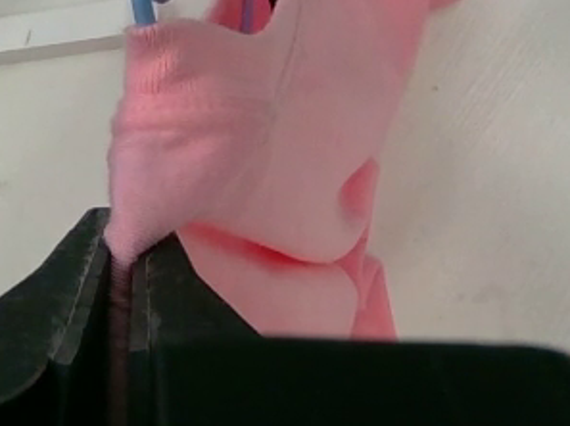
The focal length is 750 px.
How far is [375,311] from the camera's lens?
455 millimetres

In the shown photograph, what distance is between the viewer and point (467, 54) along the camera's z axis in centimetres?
49.0

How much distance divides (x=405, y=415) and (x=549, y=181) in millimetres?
458

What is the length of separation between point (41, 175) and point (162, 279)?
0.434 m

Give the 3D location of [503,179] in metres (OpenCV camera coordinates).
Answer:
(0.126, -0.021, 0.471)

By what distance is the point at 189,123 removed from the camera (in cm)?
12.8

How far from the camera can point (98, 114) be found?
0.513 meters

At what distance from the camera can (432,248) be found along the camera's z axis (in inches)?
18.39

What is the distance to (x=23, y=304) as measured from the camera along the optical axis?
3.65 inches

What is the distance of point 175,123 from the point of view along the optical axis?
126 mm

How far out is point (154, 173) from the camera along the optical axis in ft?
0.402

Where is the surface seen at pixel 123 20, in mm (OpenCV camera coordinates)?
(-111, -133, 502)

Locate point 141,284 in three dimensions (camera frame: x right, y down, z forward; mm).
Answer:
(-20, 10, 106)

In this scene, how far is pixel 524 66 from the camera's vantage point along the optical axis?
483 millimetres

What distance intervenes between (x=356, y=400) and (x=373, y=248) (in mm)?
439

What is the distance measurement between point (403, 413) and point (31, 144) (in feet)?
1.697

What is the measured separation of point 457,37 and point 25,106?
29.9 cm

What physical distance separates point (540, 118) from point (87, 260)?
0.411 m
